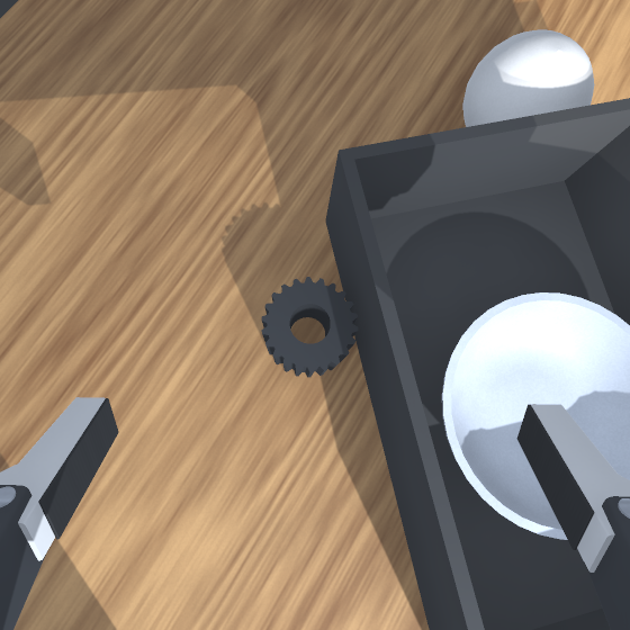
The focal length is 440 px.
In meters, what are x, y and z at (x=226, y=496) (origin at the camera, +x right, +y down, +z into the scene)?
(-0.034, 0.069, 0.167)

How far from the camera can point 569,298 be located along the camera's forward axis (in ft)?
0.53

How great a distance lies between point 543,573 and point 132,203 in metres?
0.22

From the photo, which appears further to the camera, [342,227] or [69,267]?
[69,267]

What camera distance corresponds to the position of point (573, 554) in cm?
16.7

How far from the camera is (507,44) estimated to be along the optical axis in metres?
0.17

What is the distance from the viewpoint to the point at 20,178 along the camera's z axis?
0.624ft

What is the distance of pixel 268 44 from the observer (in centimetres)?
21.2

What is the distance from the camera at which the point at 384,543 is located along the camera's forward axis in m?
0.17

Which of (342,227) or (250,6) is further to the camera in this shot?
(250,6)

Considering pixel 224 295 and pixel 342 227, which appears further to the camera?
pixel 224 295

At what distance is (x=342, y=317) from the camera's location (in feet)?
0.53

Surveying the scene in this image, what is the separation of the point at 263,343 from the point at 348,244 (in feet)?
0.18

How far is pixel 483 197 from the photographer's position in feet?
0.65

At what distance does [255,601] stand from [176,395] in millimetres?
81

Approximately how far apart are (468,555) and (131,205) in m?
0.20

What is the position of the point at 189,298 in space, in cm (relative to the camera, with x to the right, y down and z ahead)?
(-5.2, -0.7, 18.3)
